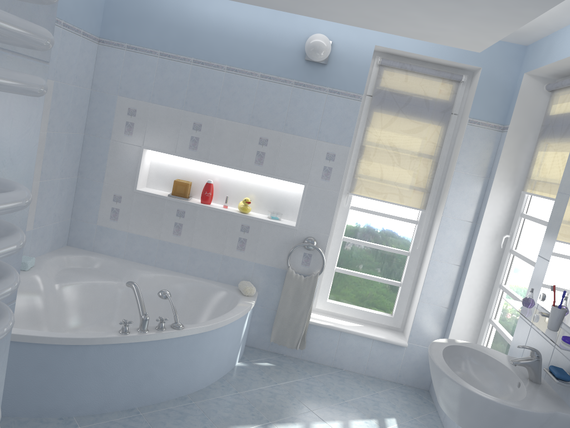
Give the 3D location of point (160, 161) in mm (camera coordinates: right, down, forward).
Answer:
(-991, -413, 3914)

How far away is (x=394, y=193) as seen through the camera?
3.77m

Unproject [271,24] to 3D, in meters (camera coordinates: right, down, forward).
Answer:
(-0.09, -1.35, 3.52)

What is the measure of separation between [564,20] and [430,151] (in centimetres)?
122

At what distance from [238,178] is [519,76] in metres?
2.15

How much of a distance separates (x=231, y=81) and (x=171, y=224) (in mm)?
1161

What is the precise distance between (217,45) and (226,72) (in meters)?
0.20

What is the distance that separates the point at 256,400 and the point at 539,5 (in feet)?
8.56

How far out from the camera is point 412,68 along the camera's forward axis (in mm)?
3595

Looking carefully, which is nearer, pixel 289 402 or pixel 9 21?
pixel 9 21

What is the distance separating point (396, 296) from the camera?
12.8ft

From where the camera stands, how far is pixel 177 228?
12.4 feet

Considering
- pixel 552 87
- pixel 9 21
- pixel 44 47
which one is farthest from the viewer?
pixel 552 87

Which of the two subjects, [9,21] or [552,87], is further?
[552,87]

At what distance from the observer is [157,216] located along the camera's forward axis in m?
3.78

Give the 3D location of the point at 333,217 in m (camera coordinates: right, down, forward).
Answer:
(0.36, 0.02, 3.66)

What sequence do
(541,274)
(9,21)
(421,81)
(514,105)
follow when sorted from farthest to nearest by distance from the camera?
(421,81) > (514,105) > (541,274) > (9,21)

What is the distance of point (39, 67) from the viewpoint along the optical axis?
0.63 metres

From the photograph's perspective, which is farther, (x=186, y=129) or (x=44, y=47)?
(x=186, y=129)

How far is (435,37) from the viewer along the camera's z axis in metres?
2.91

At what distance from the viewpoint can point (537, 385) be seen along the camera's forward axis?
2120mm

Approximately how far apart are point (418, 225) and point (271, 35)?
1795 mm

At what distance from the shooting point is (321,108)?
356 centimetres
